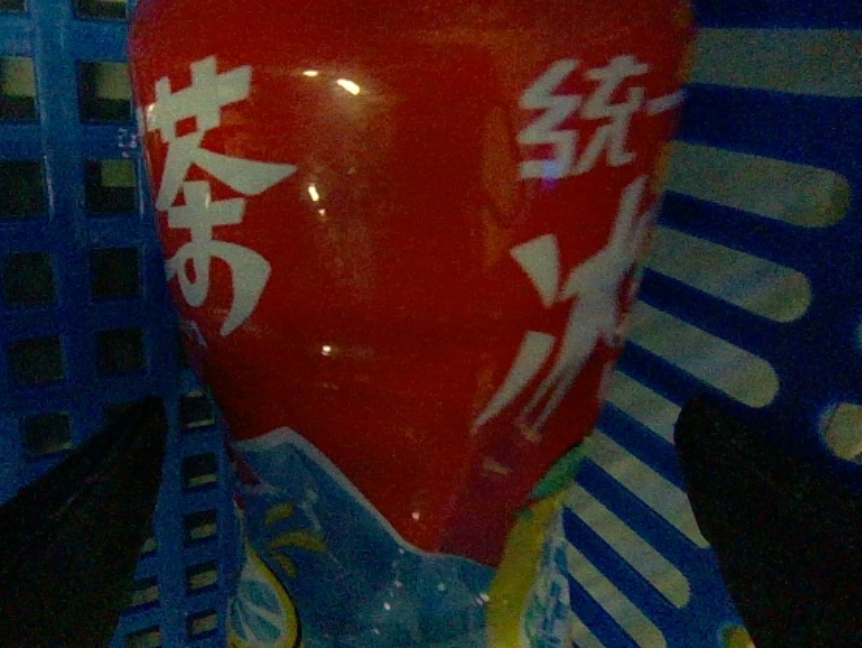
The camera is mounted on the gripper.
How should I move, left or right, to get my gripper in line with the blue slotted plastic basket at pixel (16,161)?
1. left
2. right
1
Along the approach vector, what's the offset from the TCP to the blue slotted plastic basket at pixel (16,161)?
12 mm
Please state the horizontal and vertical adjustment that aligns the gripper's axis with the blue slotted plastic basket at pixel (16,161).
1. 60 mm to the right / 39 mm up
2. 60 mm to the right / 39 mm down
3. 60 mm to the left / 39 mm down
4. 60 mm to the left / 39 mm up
4
